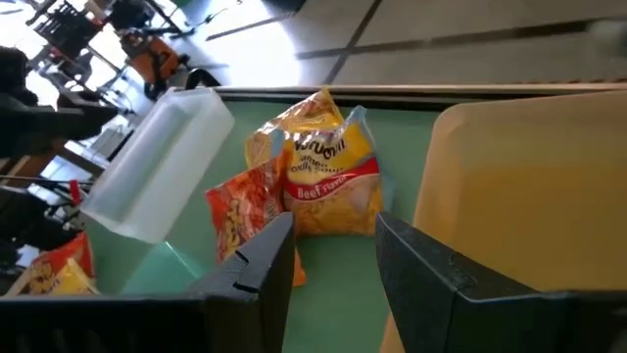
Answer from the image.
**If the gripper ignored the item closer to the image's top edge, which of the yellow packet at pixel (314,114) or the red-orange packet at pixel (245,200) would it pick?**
The red-orange packet.

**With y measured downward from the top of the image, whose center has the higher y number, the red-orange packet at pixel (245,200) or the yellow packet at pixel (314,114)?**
The red-orange packet.

